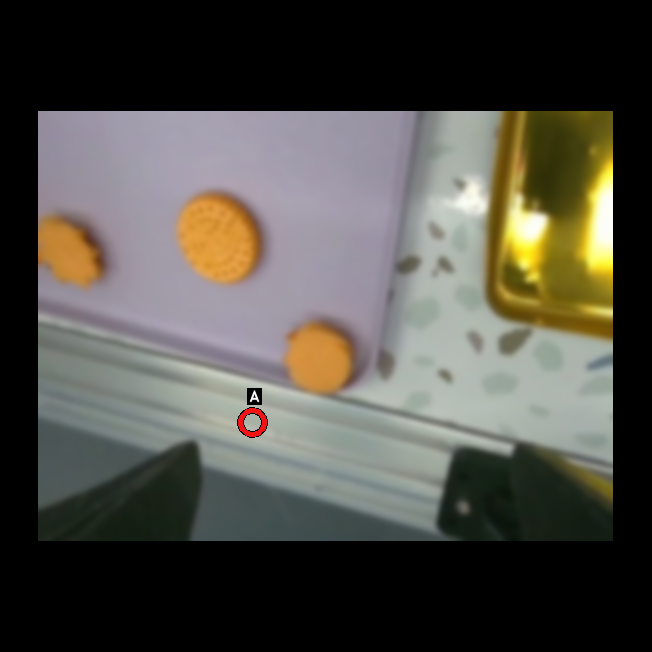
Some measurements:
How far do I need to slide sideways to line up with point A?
7.2 centimetres to the left.

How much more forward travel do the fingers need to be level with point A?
13.8 centimetres.

